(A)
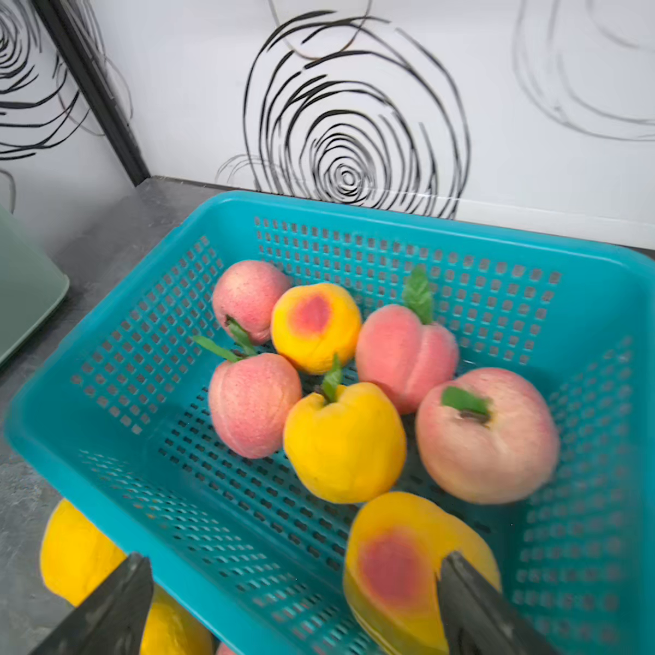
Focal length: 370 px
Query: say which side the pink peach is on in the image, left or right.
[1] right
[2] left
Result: [1] right
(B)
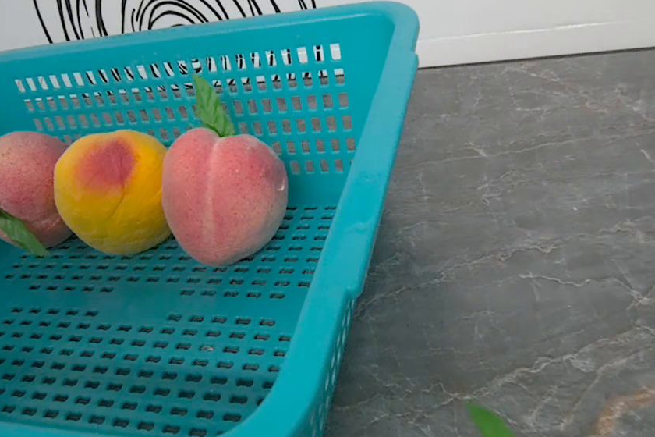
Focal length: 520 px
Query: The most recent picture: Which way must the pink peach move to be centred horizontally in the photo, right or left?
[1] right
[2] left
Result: [1] right
